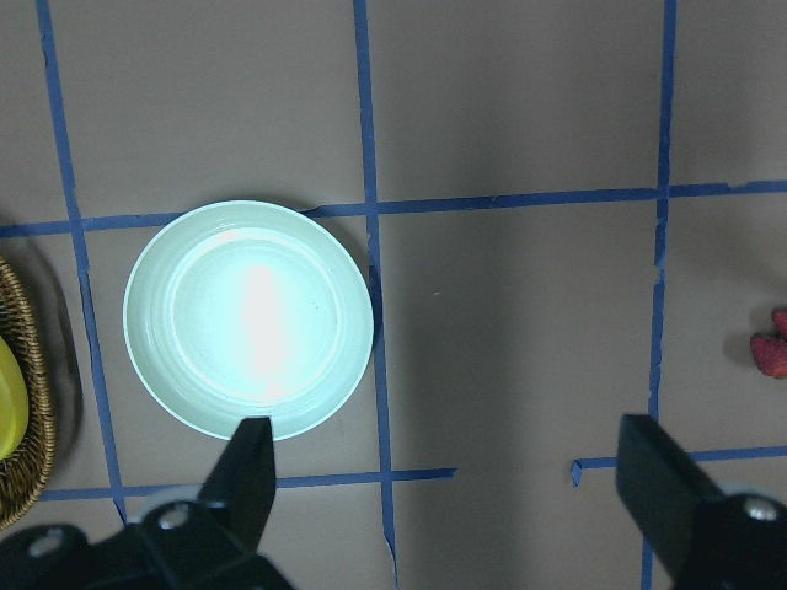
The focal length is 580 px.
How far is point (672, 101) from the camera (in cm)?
45.7
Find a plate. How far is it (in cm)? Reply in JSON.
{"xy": [247, 307], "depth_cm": 47.3}
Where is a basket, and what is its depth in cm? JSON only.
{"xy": [26, 470], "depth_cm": 47.8}
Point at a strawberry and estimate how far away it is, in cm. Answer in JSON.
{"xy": [769, 350], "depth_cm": 48.1}
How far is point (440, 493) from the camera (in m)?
0.519
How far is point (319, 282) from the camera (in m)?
0.469
